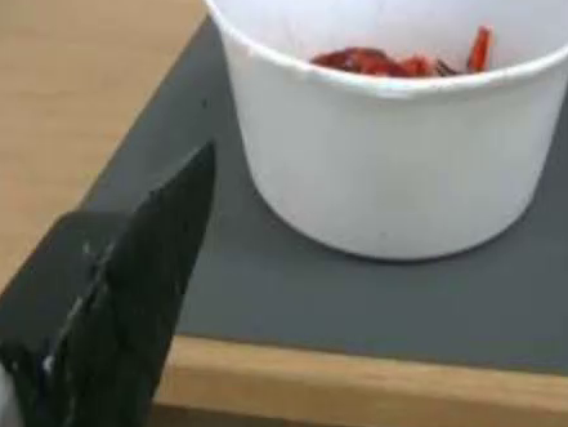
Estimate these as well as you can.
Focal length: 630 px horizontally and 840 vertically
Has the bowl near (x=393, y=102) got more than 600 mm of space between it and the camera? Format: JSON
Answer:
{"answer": false}
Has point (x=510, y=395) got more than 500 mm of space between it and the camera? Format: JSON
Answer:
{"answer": false}
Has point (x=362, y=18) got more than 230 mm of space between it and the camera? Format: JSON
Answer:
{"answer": true}
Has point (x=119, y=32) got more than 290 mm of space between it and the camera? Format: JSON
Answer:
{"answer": true}
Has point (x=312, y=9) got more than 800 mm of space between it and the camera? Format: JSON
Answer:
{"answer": false}
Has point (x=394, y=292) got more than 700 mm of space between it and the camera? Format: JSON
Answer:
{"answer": false}
